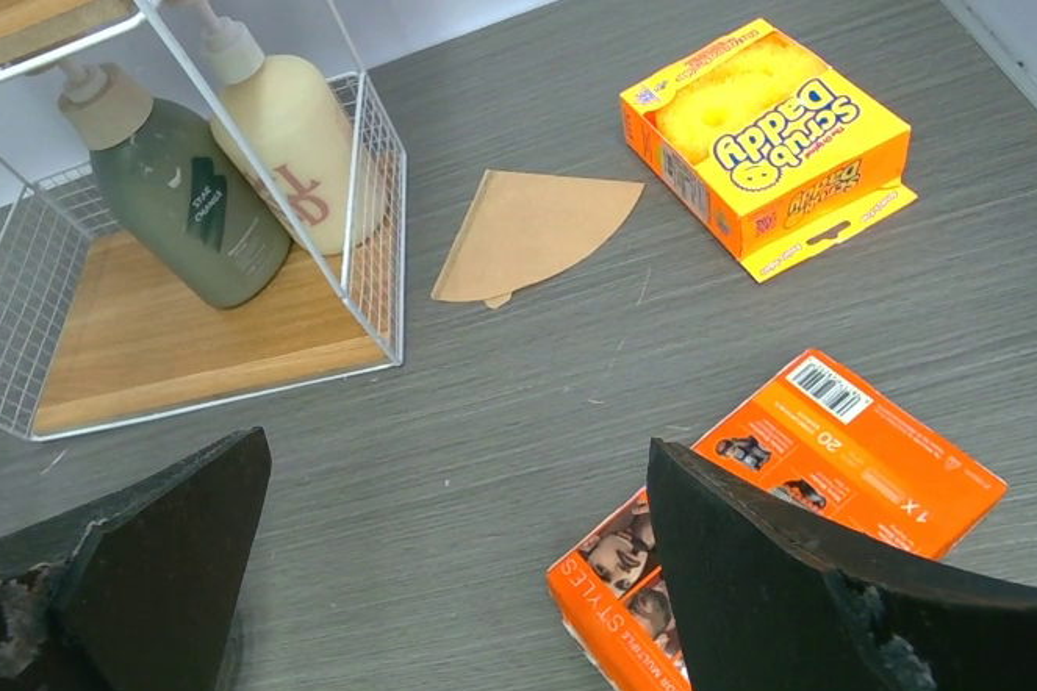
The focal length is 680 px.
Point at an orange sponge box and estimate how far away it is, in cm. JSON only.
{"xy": [768, 141], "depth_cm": 38.0}
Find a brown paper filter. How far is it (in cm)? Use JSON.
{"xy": [543, 218], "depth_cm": 45.9}
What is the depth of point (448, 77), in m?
0.568
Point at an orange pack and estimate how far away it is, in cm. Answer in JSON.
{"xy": [820, 441], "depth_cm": 31.1}
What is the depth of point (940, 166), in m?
0.387
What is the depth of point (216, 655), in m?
0.124
